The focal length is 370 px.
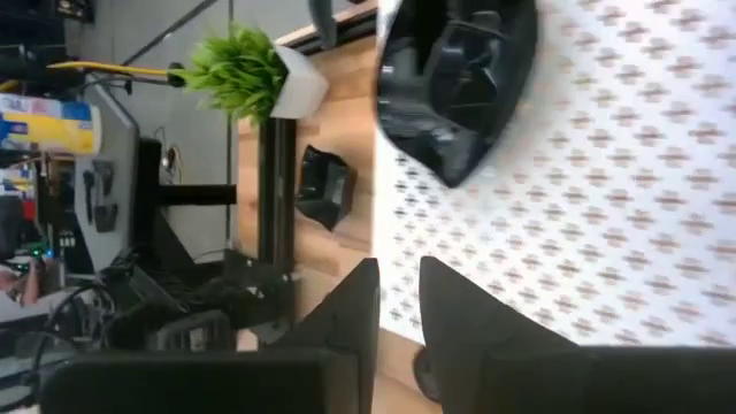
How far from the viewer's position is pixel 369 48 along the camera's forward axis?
426 mm

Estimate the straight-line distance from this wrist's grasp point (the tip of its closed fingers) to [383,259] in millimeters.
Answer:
130

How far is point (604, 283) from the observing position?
151 mm

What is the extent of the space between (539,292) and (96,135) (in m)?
0.925

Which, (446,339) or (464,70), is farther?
(464,70)

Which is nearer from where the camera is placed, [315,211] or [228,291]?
[315,211]

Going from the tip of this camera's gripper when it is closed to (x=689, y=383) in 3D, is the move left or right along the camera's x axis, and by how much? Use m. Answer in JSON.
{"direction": "right", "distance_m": 0.020}

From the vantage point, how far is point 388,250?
0.235 meters

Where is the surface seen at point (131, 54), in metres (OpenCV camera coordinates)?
(-2.604, -1.722, 4.091)

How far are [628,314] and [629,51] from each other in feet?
0.337

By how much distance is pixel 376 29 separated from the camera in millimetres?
416

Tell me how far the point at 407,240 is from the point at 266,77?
285 millimetres

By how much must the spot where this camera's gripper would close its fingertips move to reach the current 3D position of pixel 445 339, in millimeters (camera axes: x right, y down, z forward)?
(6, 9, -30)

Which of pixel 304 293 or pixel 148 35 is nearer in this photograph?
pixel 304 293

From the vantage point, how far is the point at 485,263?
0.188 metres

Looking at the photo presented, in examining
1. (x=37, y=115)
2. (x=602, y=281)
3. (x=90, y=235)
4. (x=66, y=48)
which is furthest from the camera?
(x=66, y=48)

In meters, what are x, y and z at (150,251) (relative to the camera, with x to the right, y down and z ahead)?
(-0.383, 0.074, 0.656)

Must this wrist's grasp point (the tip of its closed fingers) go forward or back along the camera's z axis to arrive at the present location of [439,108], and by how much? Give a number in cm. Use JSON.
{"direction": "forward", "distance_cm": 5.4}

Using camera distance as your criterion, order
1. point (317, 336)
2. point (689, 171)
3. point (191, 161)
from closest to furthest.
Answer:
point (317, 336) < point (689, 171) < point (191, 161)

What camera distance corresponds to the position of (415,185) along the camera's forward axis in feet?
0.714

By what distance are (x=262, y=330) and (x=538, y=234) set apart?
0.495 meters

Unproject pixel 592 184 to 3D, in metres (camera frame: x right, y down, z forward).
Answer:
(0.094, -0.010, 0.153)

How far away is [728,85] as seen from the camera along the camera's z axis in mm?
123

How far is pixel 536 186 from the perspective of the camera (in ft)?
0.556

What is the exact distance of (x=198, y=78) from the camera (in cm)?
40.1

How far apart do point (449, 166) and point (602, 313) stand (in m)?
0.089

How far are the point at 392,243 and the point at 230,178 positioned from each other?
2.542 metres
